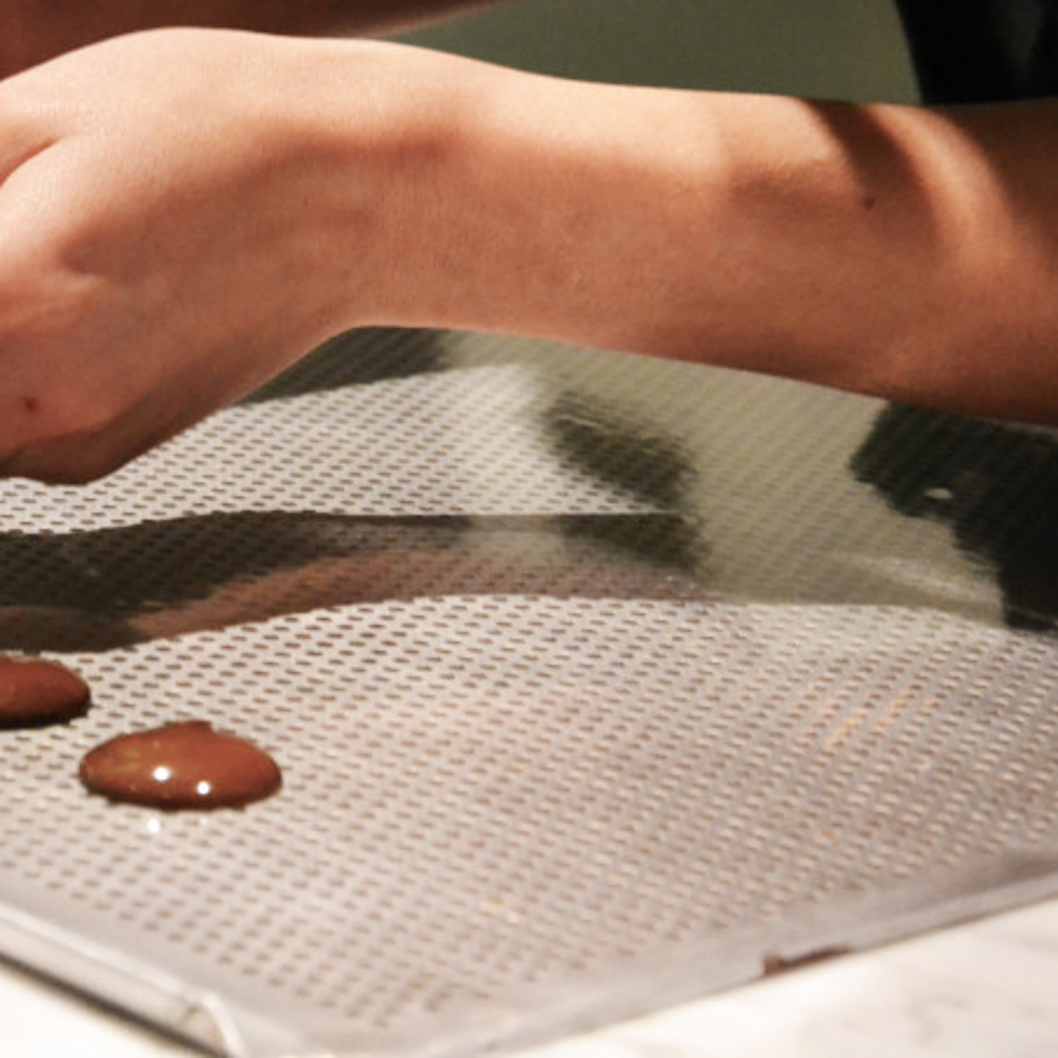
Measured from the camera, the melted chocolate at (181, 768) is eighty-eight centimetres away.
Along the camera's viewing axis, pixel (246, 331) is ninety-nine centimetres out.
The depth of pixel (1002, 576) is one hundred three centimetres.
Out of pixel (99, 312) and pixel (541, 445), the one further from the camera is pixel (541, 445).
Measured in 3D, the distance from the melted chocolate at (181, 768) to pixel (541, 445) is twenty-six centimetres.
